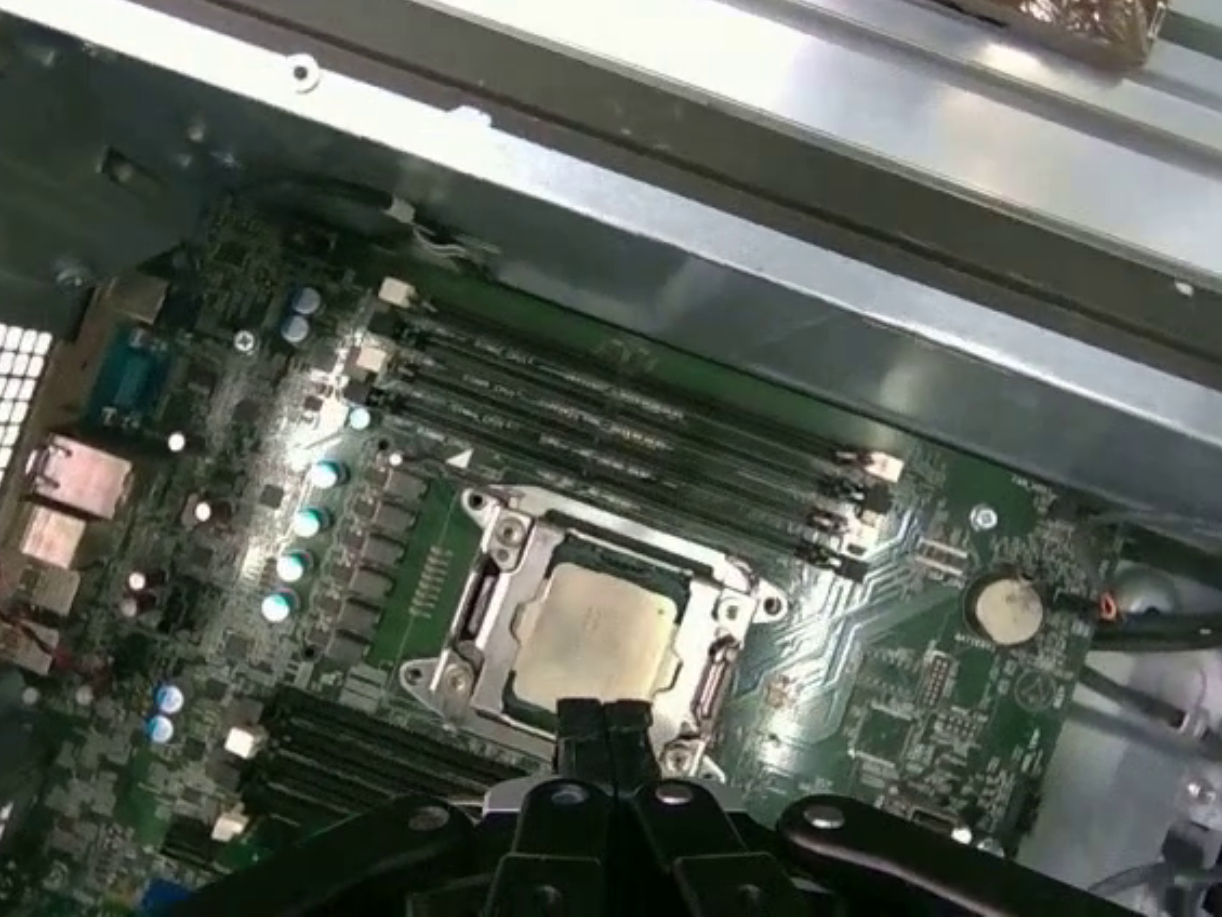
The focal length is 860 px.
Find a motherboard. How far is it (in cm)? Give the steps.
Position in the image: (370, 504)
Endpoints: (18, 548), (1058, 725)
Span in pixels = √((1058 − 18)² + (725 − 548)²) = 1055 px
Physical span ≈ 30.5 cm
Distance = focal length × physical span / span in pixels = 860 × 30.5 / 1055 = 24.9 cm
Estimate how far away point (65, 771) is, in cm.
25.6
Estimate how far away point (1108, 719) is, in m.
0.273
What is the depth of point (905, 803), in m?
0.257
